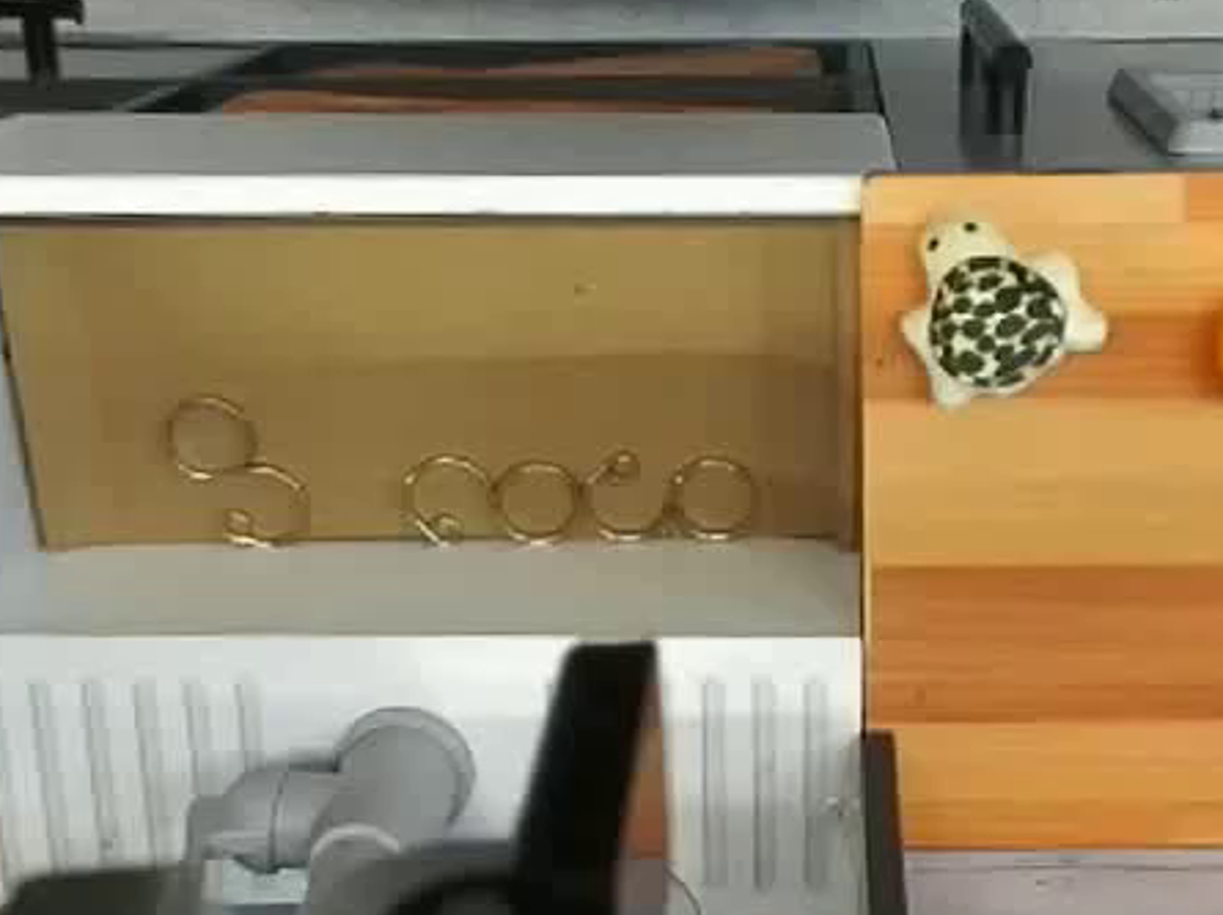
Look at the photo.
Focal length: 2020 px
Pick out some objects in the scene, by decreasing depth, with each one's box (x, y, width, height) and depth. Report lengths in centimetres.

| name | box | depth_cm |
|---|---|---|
| gray faucet | [187, 709, 286, 181] | 71.3 |
| turtle toy | [901, 217, 207, 192] | 67.2 |

